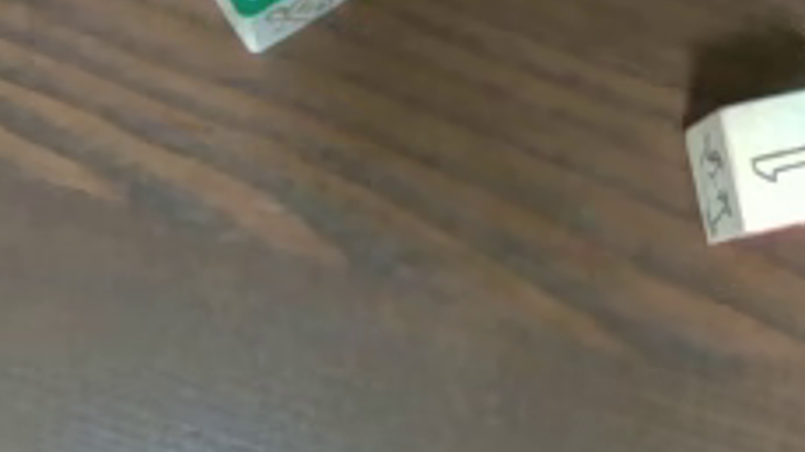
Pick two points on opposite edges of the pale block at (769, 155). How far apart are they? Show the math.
Real span ≈ 2.9 cm
Edges: (759, 104), (785, 227)
Apparent span = √((785 - 759)² + (227 - 104)²) = 126 px
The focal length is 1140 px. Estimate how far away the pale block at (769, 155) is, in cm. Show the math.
Distance = focal length · real span / apparent span = 1140 · 2.9 / 126 = 26.2 cm
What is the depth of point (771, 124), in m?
0.27
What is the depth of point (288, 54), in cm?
29.2
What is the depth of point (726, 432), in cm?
29.4
